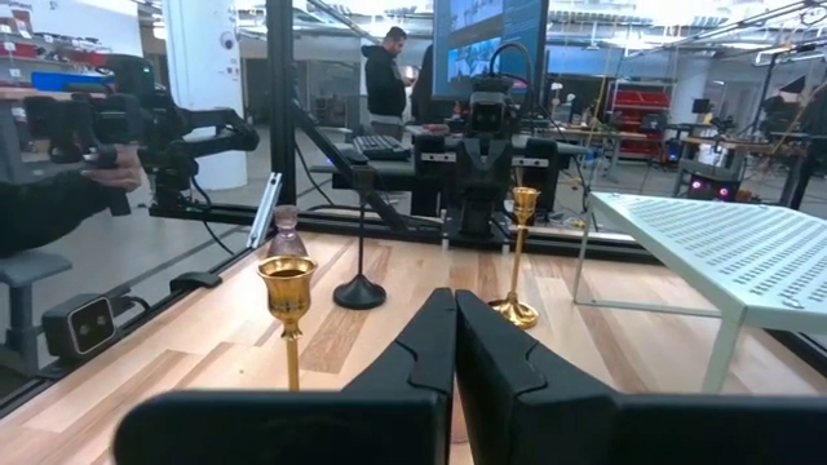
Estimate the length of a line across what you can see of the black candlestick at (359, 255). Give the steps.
True span: about 17.4 cm
Edge pixels: (359, 165), (359, 309)
Span in the image = 309 - 165 = 144 px
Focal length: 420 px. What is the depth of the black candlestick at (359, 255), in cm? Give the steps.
Distance from the camera = focal length * true span / span in the image = 420 * 17.4 / 144 = 50.7 cm
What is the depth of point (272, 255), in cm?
61.0
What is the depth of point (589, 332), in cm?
49.7
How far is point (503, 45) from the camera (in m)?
1.058
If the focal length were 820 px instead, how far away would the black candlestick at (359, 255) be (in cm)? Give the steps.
Distance from the camera = focal length * true span / span in the image = 820 * 17.4 / 144 = 99.1 cm
